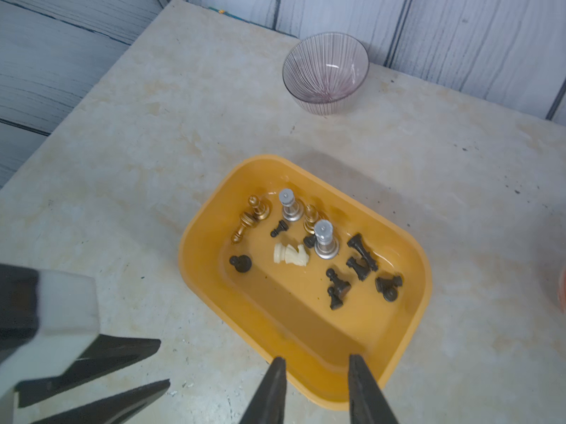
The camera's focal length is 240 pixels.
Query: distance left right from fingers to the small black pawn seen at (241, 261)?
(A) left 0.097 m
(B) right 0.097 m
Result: A
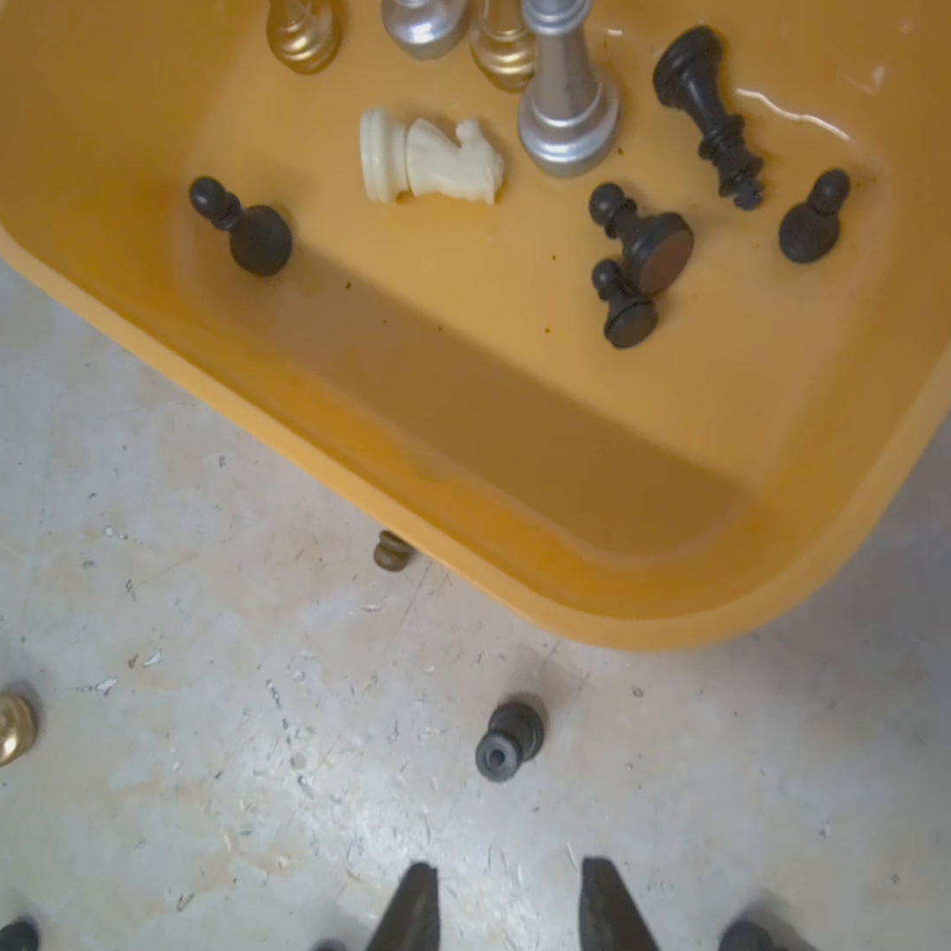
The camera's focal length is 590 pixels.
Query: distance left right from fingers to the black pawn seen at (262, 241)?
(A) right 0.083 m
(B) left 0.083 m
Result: B
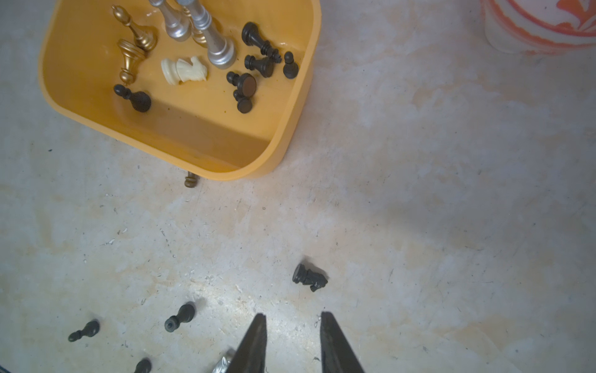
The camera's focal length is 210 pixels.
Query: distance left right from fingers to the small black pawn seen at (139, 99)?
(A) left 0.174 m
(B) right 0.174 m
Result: A
